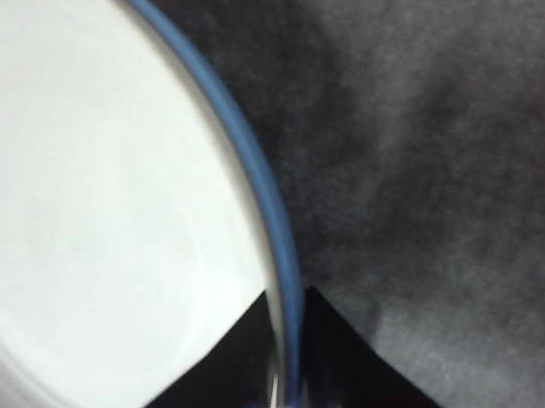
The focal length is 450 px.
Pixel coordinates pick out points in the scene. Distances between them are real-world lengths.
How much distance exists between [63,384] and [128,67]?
5.45 inches

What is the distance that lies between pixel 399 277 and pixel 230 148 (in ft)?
0.19

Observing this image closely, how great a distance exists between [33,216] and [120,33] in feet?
0.27

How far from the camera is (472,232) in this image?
103 mm

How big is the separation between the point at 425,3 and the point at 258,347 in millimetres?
79

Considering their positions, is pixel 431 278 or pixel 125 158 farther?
pixel 125 158

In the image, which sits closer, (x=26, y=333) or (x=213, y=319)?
(x=213, y=319)

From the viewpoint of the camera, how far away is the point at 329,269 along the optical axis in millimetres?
125

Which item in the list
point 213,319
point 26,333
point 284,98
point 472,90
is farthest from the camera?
point 26,333

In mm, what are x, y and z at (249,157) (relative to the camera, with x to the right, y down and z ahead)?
(-6, -13, 126)

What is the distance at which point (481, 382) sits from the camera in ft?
0.37

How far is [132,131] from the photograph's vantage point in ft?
0.49

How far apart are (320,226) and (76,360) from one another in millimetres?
129

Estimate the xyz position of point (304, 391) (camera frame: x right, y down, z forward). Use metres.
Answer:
(0.010, 0.057, 0.138)

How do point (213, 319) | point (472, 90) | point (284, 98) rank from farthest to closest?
point (213, 319), point (284, 98), point (472, 90)

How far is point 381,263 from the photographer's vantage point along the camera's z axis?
11.7cm

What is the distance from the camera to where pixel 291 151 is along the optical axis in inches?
4.73

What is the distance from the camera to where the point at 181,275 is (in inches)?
6.15

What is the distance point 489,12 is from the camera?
0.09 metres

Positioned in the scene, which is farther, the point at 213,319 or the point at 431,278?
the point at 213,319

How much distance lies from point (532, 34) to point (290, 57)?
0.05 metres

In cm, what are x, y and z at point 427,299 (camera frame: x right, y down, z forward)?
(3.9, 2.4, 11.3)

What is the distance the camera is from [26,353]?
0.20 meters
